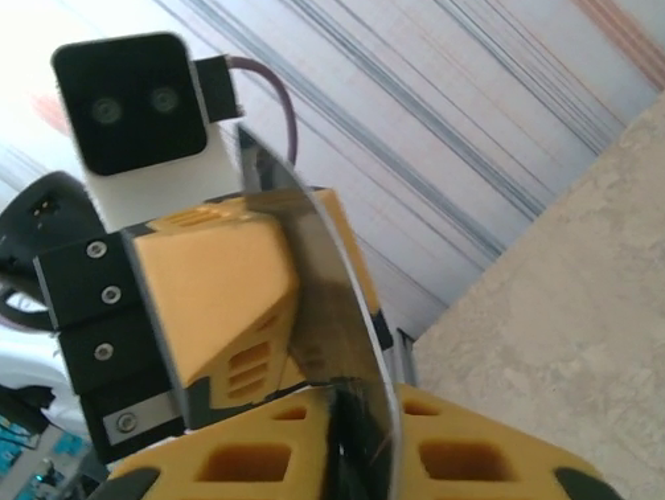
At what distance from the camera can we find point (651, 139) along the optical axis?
1.712 ft

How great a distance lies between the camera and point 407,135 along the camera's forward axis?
65.1cm

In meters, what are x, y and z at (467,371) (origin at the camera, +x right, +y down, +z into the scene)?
(0.142, 0.126, 0.547)

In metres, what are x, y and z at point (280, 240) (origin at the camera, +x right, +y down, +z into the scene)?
(-0.010, -0.002, 0.102)

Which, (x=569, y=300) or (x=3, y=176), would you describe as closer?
(x=569, y=300)

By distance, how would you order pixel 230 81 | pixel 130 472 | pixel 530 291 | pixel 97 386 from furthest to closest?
pixel 530 291
pixel 230 81
pixel 97 386
pixel 130 472

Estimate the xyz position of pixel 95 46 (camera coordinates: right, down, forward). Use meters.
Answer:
(-0.074, -0.064, 0.162)

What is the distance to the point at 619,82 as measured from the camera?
61.3 cm

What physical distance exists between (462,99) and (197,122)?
1.699ft

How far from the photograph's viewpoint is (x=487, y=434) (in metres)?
0.072

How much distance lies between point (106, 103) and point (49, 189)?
0.086 metres

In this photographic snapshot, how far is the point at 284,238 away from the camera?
102mm

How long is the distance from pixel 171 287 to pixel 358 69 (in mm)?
563

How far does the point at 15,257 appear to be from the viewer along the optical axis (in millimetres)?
231

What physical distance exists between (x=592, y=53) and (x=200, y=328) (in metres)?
0.652

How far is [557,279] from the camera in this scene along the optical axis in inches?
20.25

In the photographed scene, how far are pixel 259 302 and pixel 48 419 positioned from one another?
45.3cm

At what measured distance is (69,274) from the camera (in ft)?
0.514

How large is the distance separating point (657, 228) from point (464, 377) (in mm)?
235

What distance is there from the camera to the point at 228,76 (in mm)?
183

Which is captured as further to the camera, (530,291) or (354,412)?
(530,291)

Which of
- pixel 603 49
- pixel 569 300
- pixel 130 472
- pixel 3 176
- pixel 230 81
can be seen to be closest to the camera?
pixel 130 472

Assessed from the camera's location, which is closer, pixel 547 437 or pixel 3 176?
pixel 547 437
